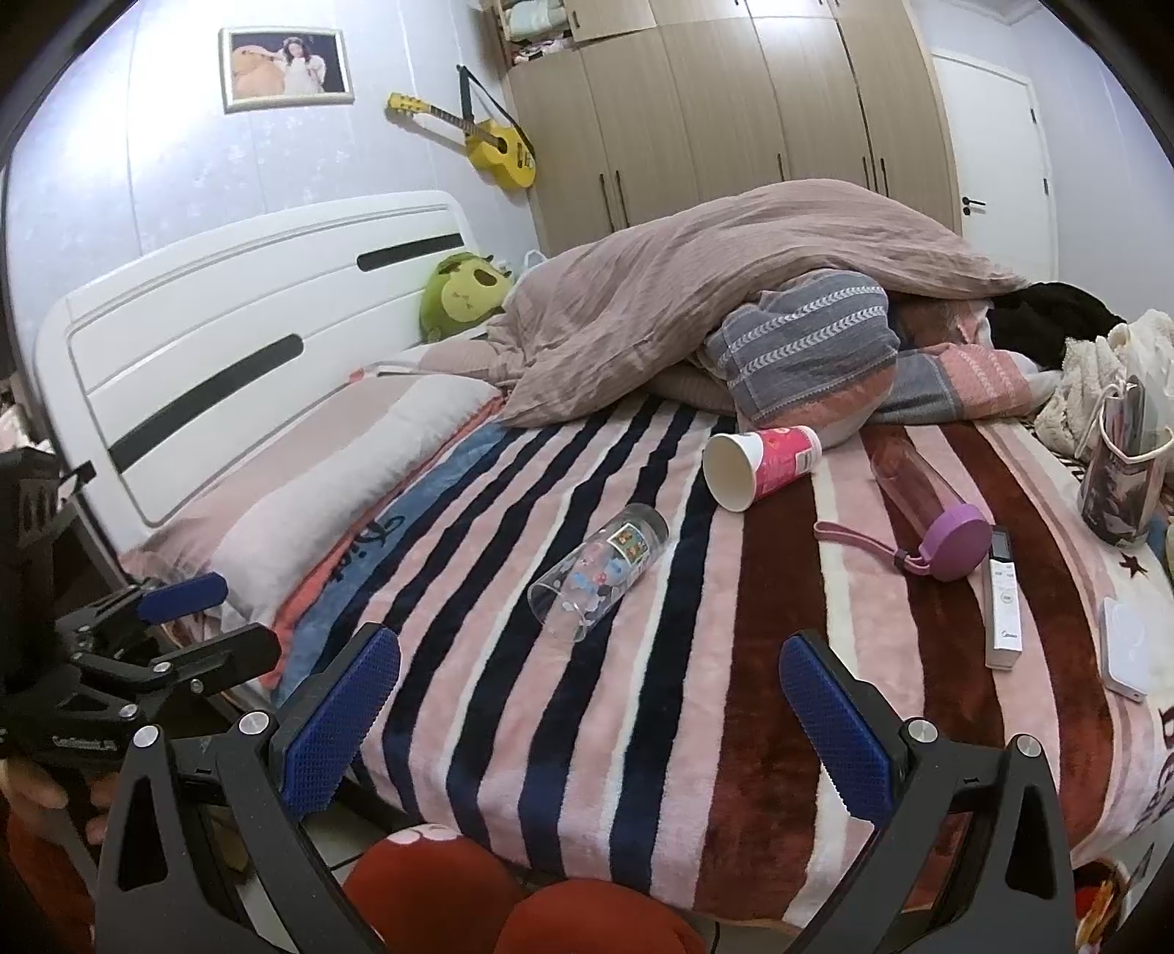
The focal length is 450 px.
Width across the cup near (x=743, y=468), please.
Around 6.4 cm, I'd say.
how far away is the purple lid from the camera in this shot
Depth: 28.1 cm.
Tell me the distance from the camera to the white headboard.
It's roughly 70.9 cm from the lens.
